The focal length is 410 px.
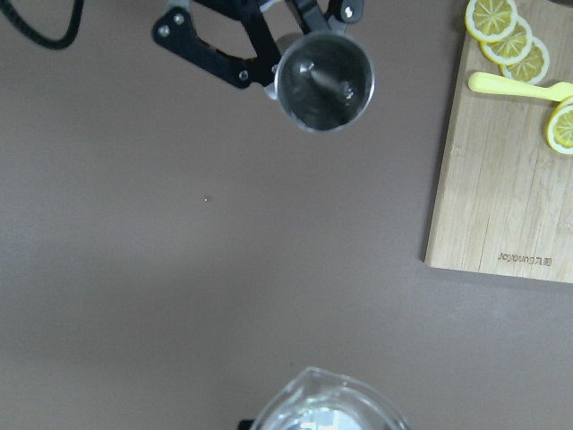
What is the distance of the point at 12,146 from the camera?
0.475m

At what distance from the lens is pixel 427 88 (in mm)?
495

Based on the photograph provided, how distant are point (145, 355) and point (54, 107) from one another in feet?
1.032

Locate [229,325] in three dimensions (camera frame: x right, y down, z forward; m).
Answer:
(-0.073, 0.141, 0.520)

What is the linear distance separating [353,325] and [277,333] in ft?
0.321

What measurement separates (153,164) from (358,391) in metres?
0.383

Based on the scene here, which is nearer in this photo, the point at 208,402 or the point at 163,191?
the point at 163,191

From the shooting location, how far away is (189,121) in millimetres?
484

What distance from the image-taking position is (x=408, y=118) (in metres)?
0.499

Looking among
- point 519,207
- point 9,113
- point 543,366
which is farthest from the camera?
point 543,366

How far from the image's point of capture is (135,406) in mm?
527

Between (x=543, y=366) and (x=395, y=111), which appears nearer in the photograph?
(x=395, y=111)

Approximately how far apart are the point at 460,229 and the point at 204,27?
384mm

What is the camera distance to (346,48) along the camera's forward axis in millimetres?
213

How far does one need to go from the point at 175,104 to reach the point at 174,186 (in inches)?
3.77

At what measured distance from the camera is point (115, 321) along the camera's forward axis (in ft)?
1.675

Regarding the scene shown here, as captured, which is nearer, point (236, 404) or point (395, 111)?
point (395, 111)

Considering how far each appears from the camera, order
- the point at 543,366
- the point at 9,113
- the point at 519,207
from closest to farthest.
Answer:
the point at 9,113 → the point at 519,207 → the point at 543,366

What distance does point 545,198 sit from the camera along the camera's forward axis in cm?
50.5

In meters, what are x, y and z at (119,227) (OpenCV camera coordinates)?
(-0.201, 0.017, 0.495)

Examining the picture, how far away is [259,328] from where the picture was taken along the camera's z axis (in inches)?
20.61

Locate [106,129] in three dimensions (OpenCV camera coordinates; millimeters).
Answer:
(-210, -97, 479)

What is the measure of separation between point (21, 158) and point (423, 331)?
534mm
